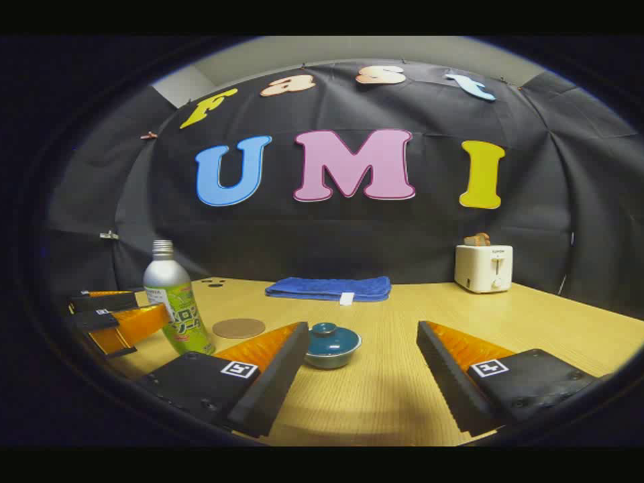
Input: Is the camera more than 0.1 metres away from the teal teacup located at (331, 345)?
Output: yes
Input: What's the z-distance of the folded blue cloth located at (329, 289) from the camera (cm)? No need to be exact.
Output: The folded blue cloth located at (329, 289) is at a depth of 56 centimetres.
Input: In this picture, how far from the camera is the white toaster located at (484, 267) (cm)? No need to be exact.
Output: The camera is separated from the white toaster located at (484, 267) by 40 centimetres.
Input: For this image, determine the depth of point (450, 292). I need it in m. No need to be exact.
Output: The z-distance from the camera to point (450, 292) is 0.47 metres.
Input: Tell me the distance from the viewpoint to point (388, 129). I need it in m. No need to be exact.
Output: The distance between the lens and point (388, 129) is 0.52 metres.
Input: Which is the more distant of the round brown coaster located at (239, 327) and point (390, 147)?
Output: Between point (390, 147) and the round brown coaster located at (239, 327), the one that lies farther from the camera is point (390, 147).
